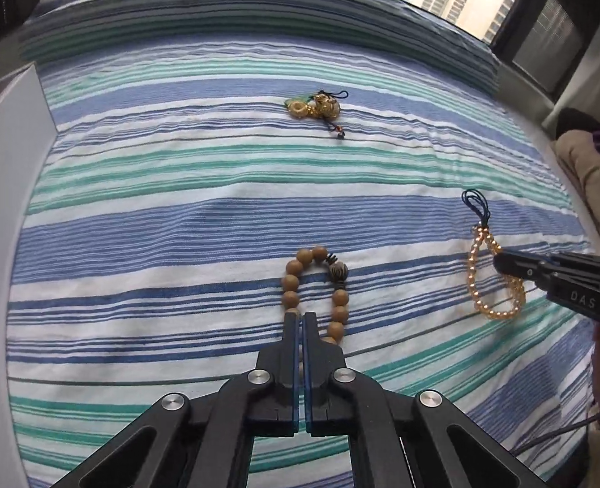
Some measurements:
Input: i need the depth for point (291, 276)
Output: approx. 180 millimeters
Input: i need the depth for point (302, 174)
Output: approx. 236 millimeters
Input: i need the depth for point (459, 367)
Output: approx. 176 millimeters
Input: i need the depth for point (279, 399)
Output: approx. 72 millimeters
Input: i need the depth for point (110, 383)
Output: approx. 122 millimeters
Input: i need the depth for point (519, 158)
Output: approx. 417 millimeters
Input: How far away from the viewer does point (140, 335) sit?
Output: approx. 142 millimeters
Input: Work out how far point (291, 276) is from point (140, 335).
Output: approx. 105 millimeters
